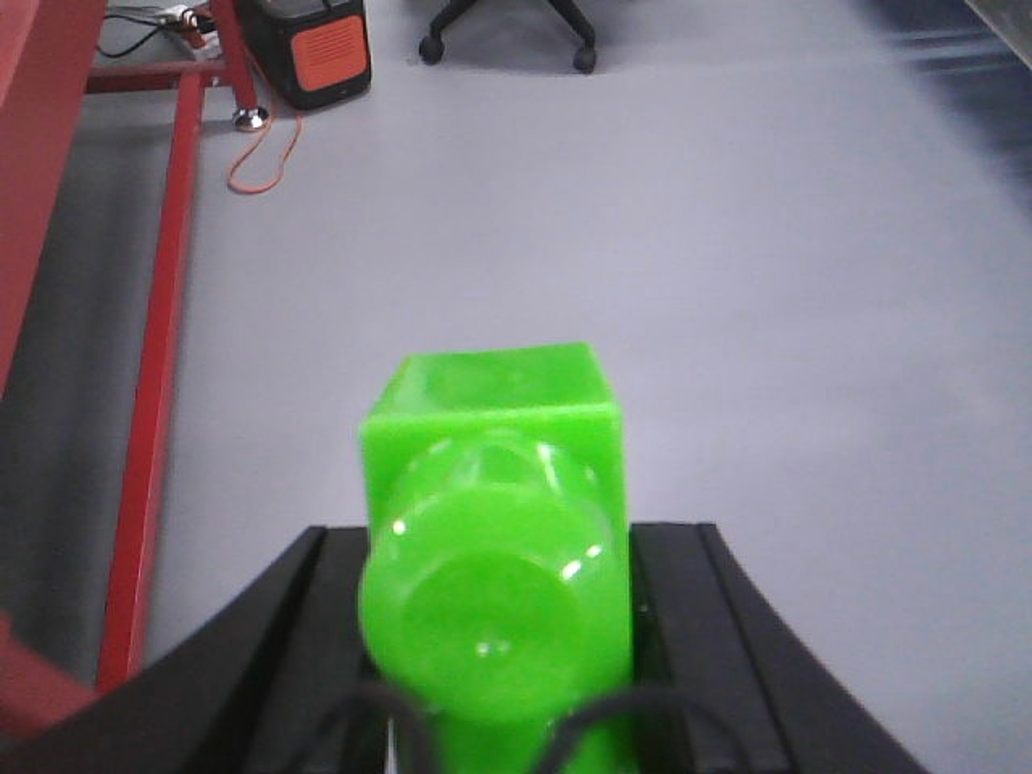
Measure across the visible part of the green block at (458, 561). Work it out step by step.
Physical size ≈ 3.2 cm
Edges: (366, 564), (627, 556)
Size in pixels = √((627 - 366)² + (564 - 556)²) = 261 px
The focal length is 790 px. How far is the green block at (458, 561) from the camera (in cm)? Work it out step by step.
Distance = focal length · physical size / size in pixels = 790 · 3.2 / 261 = 9.7 cm
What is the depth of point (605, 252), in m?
1.585
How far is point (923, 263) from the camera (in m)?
1.592
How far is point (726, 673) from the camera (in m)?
0.090
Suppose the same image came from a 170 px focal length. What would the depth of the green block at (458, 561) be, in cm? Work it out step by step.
Distance = focal length · physical size / size in pixels = 170 · 3.2 / 261 = 2.1 cm
